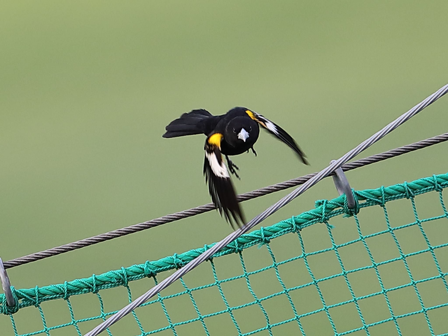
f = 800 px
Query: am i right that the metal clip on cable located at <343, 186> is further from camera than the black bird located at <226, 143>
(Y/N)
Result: N
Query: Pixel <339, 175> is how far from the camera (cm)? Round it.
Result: Depth: 72 cm.
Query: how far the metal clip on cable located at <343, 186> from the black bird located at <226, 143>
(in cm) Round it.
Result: About 22 cm apart.
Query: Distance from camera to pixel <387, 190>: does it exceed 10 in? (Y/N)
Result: Y
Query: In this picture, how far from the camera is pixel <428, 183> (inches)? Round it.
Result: Around 29 in.
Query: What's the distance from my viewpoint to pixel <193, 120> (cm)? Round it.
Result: 101 cm, roughly.
